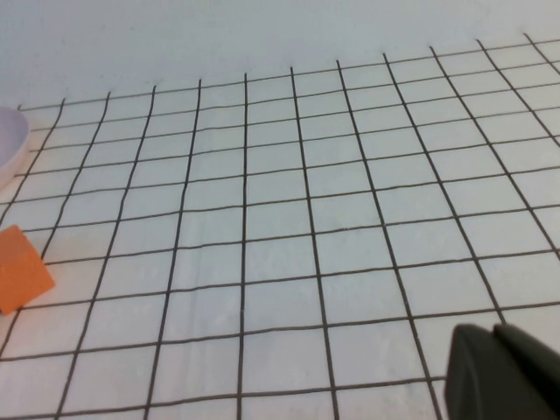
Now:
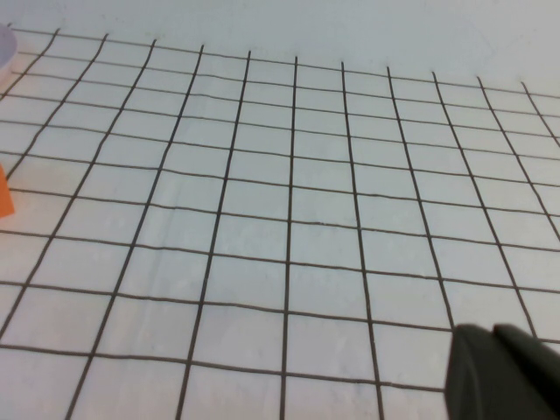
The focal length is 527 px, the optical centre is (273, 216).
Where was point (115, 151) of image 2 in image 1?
[137, 204]
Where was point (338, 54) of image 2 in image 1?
[331, 54]
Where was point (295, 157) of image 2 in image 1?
[307, 167]
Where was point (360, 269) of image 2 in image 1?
[391, 266]
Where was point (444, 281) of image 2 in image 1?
[480, 260]
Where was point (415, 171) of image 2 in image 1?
[430, 152]
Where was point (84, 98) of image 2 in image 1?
[100, 159]
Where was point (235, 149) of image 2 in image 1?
[249, 174]
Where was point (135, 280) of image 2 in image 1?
[176, 325]
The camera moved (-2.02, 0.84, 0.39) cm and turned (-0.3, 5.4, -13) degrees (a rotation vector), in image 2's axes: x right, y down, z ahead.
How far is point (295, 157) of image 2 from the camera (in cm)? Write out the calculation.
Match in image 1: (307, 167)
Lens distortion: small
With the camera's turn undone = (307, 167) rotated by (0.3, -5.4, 13) degrees = (268, 168)
Disparity in x = 268 - 295 = -27 px
Pixels from centre = 268 - 273 = -5 px
Depth = (focal length · move right - pixels from centre · move ahead) / disparity = (527 · (-2.02) - (-5) · 0.39) / (-27) = (-1064.54 - (-1.95)) / (-27) = -1062.59 / (-27) = 39.4 cm
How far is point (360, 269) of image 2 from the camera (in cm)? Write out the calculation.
Match in image 1: (391, 266)
Lens distortion: small
With the camera's turn undone = (391, 266) rotated by (0.3, -5.4, 13) degrees = (326, 282)
Disparity in x = 326 - 360 = -34 px
Pixels from centre = 326 - 273 = 53 px
Depth = (focal length · move right - pixels from centre · move ahead) / disparity = (527 · (-2.02) - 53 · 0.39) / (-34) = (-1064.54 - 20.67) / (-34) = -1085.21 / (-34) = 31.9 cm
